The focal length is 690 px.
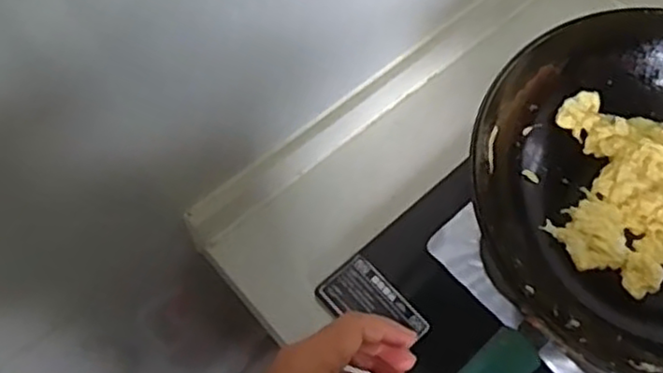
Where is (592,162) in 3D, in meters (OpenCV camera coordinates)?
(0.271, -0.025, 0.696)

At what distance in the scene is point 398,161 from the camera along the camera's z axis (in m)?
0.84

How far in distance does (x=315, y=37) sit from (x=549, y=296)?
0.33m

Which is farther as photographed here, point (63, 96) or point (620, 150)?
point (620, 150)

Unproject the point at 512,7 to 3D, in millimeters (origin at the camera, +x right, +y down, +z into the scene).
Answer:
(252, -248, 926)

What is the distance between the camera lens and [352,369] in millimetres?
492

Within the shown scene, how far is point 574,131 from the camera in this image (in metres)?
0.69

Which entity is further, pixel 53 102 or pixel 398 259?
pixel 398 259

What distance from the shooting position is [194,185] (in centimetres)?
70.1

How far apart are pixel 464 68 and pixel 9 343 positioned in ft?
1.99

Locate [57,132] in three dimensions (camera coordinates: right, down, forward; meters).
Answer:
(-0.192, -0.039, 0.500)

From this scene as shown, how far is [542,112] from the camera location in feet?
2.21

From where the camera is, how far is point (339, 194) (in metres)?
0.81

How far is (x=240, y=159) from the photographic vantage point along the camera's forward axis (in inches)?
28.62

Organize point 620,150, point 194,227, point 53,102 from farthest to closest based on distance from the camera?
point 194,227, point 620,150, point 53,102

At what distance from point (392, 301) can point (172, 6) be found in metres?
0.38

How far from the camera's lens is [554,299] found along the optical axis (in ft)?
2.00

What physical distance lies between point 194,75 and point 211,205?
20.3 centimetres

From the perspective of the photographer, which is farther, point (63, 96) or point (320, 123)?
point (320, 123)

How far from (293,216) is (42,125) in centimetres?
34.5

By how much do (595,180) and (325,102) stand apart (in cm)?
29.8

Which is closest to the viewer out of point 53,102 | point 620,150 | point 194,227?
point 53,102

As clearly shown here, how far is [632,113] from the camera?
27.77 inches
